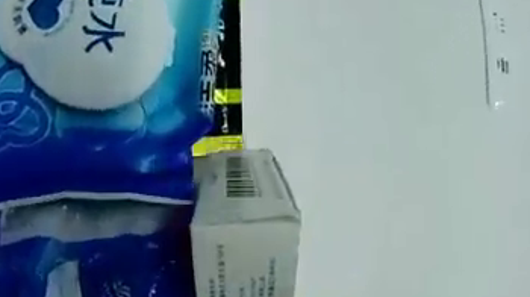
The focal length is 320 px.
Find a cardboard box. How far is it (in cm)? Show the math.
Location: (247, 214)
Opposite edges: (197, 291), (293, 291)
Span in the image = 293 - 197 = 96 px
Real span ≈ 2.7 cm
Distance from the camera = focal length * real span / span in the image = 320 * 2.7 / 96 = 9.0 cm
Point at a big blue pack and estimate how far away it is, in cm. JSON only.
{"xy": [85, 43], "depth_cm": 9.6}
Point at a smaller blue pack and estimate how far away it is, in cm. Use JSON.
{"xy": [85, 271], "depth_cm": 9.6}
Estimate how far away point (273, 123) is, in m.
0.160
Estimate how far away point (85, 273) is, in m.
0.096
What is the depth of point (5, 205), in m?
0.095
